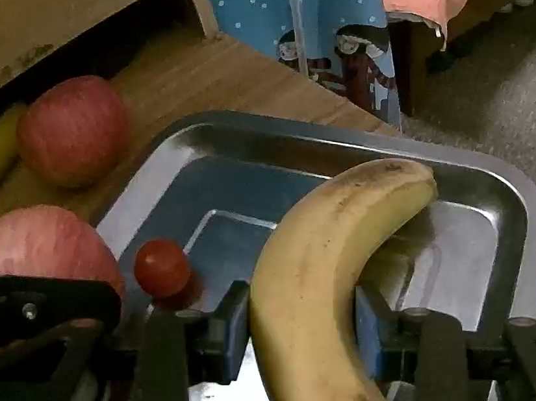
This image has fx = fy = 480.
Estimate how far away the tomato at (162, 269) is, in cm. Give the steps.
True span: about 2.6 cm
Opposite edges: (144, 243), (179, 294)
Span in the image = sqrt((179 - 144)^2 + (294 - 243)^2) = 62 px
Distance from the camera = focal length * true span / span in the image = 480 * 2.6 / 62 = 20.1 cm
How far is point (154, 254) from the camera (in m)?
0.190
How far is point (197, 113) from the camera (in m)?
0.259
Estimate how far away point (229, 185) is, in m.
0.236
